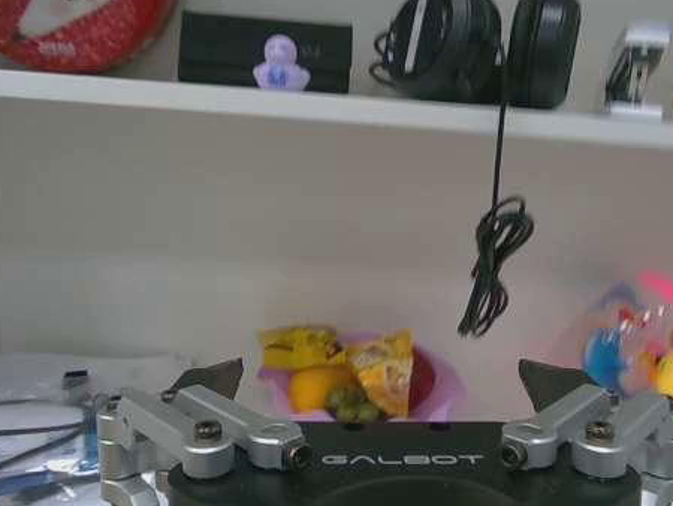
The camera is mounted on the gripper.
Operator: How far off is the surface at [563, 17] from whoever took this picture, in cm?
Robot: 44.3 cm
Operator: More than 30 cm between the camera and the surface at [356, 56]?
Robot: yep
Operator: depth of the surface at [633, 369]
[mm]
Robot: 617 mm
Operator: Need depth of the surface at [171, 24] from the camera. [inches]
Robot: 24.5 in
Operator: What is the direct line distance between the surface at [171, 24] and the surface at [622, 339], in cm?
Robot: 59.1 cm
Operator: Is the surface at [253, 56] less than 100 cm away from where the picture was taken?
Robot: yep
